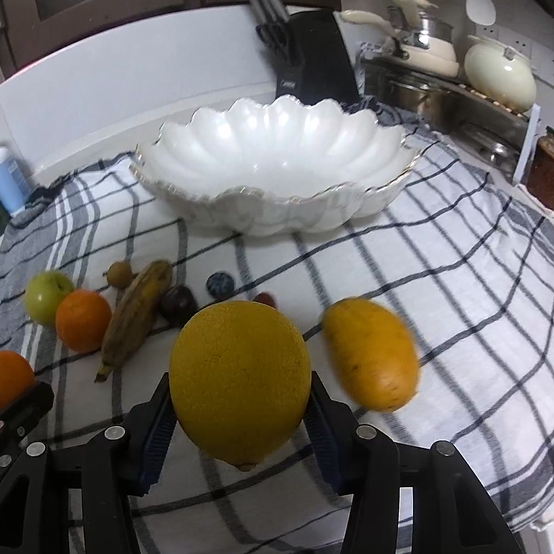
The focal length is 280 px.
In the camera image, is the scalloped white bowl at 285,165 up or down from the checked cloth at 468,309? up
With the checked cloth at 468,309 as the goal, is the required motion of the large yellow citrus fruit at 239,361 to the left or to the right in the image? right
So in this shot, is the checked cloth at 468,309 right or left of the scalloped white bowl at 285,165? right
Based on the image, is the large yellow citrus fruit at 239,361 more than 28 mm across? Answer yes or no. yes
